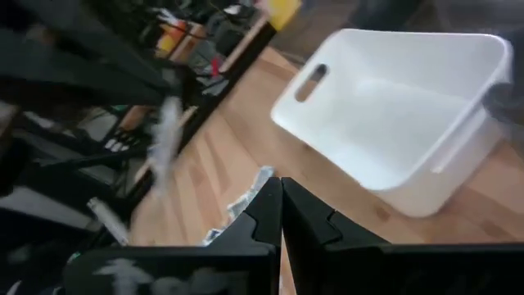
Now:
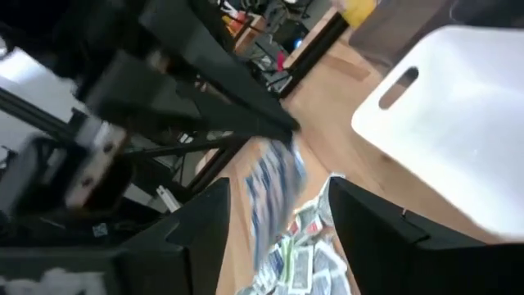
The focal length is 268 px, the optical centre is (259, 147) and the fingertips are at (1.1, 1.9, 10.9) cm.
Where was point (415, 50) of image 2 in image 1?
[321, 50]
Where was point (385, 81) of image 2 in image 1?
[298, 77]
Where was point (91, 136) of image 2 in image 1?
out of view
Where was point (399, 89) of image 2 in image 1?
[312, 84]
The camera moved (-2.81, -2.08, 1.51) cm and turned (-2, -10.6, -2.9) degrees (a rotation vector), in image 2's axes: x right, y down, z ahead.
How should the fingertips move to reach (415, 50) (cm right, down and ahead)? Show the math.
Same point in image 1: (321, 50)
Lens distortion: small
Without the rotation = (321, 50) rotated by (2, 10.6, 2.9) degrees = (383, 37)
Shift in x = 383 - 415 = -32 px
Pixels from centre = 383 - 259 = 124 px
Depth = (focal length * move right - pixels from centre * move ahead) / shift = (268 * (-2.81) - 124 * 1.51) / (-32) = (-753.08 - 187.24) / (-32) = -940.32 / (-32) = 29.4 cm
Right of the camera: about 17.4 cm
Down from the camera: about -10.8 cm
Offset = (right, down, depth) - fingertips = (17.4, -10.8, 29.4) - (1.1, 1.9, 10.9) = (16.3, -12.7, 18.5) cm
Would closing now pinch that exact spot? no
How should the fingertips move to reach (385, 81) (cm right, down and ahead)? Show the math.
Same point in image 1: (298, 77)
Lens distortion: small
Without the rotation = (298, 77) rotated by (2, 10.6, 2.9) degrees = (355, 67)
Shift in x = 355 - 385 = -30 px
Pixels from centre = 355 - 259 = 96 px
Depth = (focal length * move right - pixels from centre * move ahead) / shift = (268 * (-2.81) - 96 * 1.51) / (-30) = (-753.08 - 144.96) / (-30) = -898.04 / (-30) = 29.9 cm
Right of the camera = (x - centre x) * depth / focal length = (385 - 259) * 29.9 / 268 = 14.1 cm
Down from the camera = (y - centre y) * depth / focal length = (81 - 147) * 29.9 / 268 = -7.4 cm
Offset = (right, down, depth) - fingertips = (14.1, -7.4, 29.9) - (1.1, 1.9, 10.9) = (13.0, -9.3, 19.0) cm
Would closing now pinch that exact spot? no
